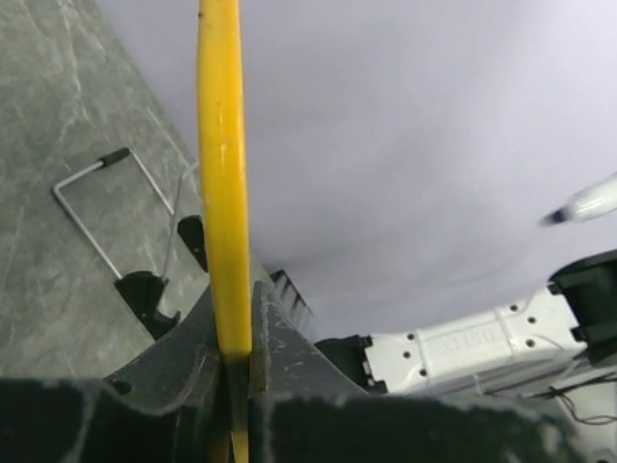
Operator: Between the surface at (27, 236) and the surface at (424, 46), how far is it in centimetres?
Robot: 53.0
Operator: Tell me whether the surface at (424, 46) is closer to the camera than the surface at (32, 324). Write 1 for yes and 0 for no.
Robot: 0
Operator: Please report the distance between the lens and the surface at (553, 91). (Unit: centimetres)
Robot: 70.5
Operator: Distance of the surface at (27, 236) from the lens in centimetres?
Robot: 41.0
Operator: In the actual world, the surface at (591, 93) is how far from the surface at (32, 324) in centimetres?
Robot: 69.5
